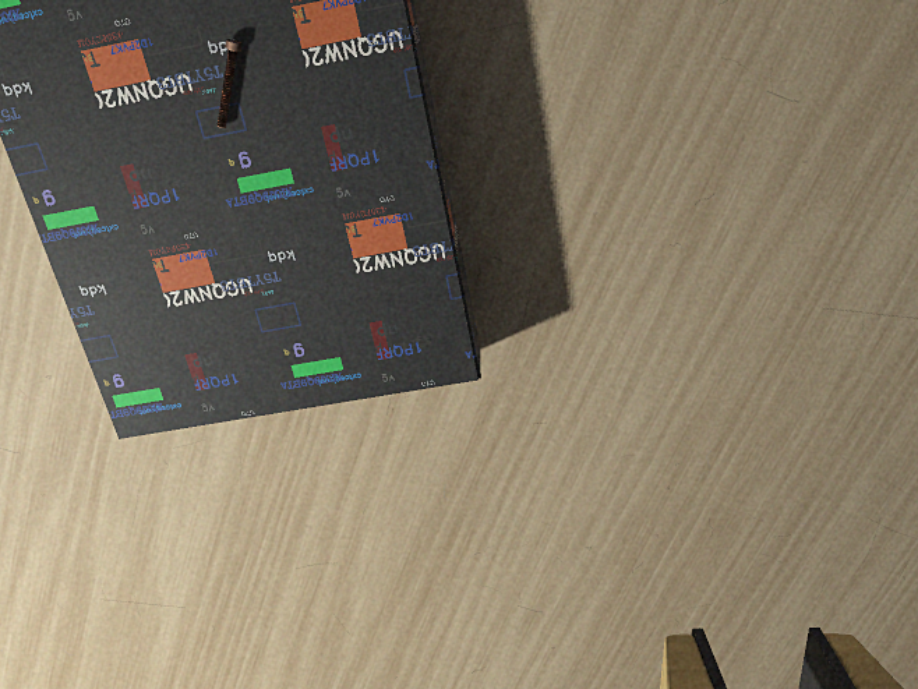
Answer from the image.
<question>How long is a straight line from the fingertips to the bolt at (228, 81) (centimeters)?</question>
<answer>21.9 cm</answer>
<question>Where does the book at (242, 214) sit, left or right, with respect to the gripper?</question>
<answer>left</answer>
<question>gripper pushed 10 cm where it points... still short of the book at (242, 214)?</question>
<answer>yes</answer>
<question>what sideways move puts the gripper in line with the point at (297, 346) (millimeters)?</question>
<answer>left by 93 mm</answer>
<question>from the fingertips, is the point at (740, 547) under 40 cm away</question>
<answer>yes</answer>
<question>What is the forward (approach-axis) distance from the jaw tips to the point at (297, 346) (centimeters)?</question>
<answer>18.6 cm</answer>
